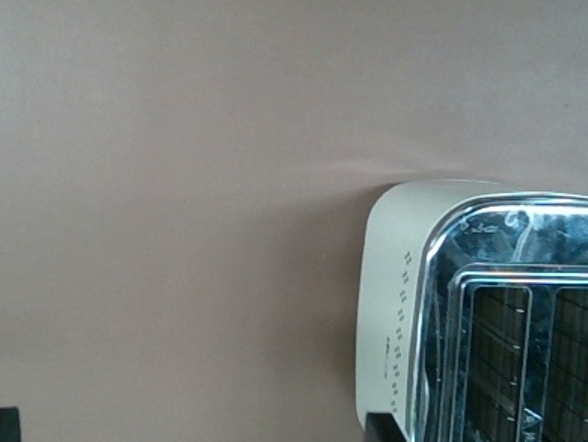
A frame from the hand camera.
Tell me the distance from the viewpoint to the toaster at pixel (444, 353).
Somewhere near 0.377 meters.
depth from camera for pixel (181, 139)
Roughly 0.518 meters.
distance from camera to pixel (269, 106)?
About 0.523 meters.
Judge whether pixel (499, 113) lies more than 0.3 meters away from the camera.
yes
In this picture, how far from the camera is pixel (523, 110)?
I'd estimate 0.550 meters.
